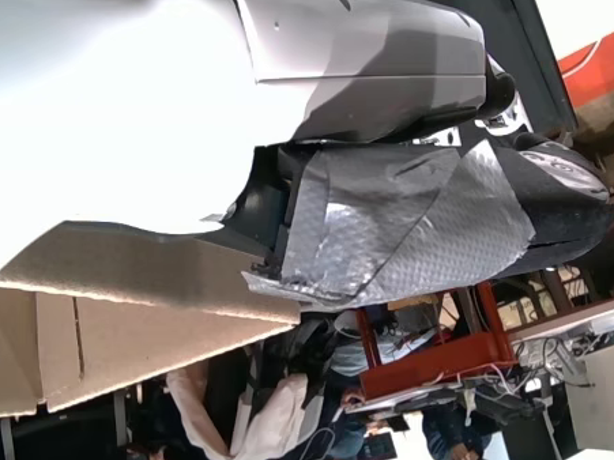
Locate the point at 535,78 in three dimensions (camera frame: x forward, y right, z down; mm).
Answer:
(264, 113, -75)

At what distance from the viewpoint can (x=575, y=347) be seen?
1680 millimetres

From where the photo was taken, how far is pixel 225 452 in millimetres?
1766

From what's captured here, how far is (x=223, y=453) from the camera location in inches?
69.27

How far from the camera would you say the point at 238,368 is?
1.898 meters

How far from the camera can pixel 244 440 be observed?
176.8cm

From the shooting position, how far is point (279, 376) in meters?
1.883

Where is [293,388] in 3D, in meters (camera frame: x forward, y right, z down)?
(1.836, -0.045, 0.540)

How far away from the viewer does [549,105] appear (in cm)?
29.2

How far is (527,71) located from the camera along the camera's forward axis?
257 mm

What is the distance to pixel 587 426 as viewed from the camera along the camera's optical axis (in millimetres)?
1649
